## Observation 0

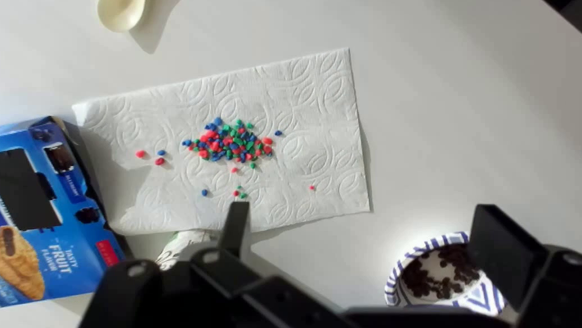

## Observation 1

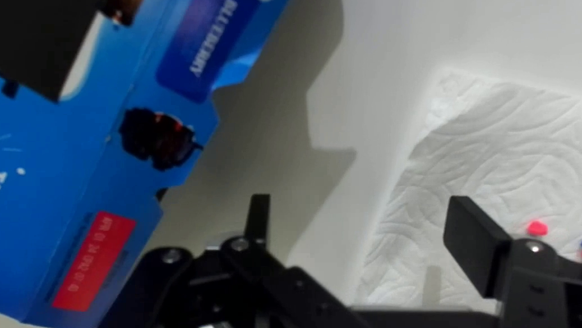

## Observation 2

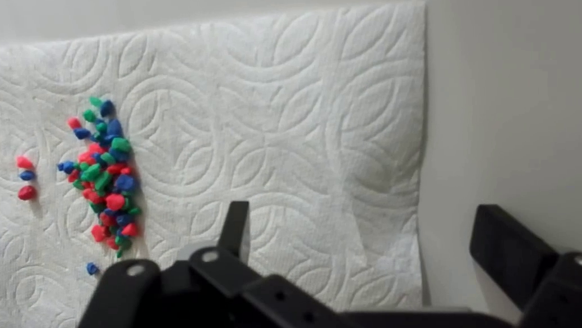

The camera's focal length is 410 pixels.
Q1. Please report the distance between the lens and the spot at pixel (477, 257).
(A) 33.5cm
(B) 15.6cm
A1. B

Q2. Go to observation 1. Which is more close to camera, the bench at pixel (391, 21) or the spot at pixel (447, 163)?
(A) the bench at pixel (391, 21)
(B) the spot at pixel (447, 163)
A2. A

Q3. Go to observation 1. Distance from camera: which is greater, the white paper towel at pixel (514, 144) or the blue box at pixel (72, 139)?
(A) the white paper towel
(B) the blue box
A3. A

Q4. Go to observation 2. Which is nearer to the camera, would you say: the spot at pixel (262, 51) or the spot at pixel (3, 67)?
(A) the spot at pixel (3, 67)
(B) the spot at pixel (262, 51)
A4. B

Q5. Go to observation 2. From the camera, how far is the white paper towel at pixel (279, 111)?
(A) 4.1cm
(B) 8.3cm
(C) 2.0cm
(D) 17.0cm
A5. D

